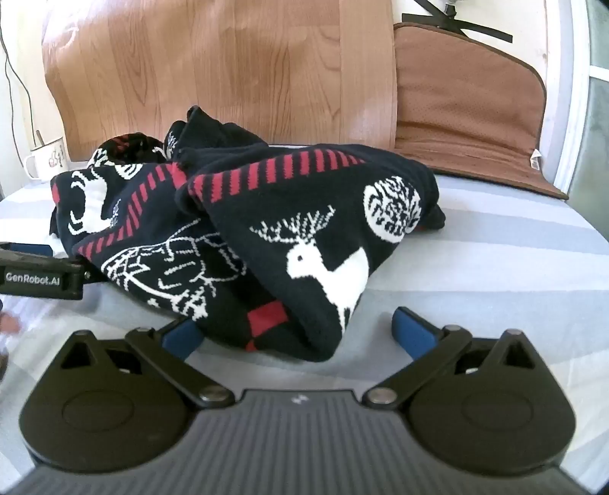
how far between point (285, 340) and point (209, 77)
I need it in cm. 54.4 centimetres
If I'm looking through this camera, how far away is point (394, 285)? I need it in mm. 191 millimetres
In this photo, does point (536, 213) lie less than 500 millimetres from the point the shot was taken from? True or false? true
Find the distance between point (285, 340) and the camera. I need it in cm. 14.4 centimetres
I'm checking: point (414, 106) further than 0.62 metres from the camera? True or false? false
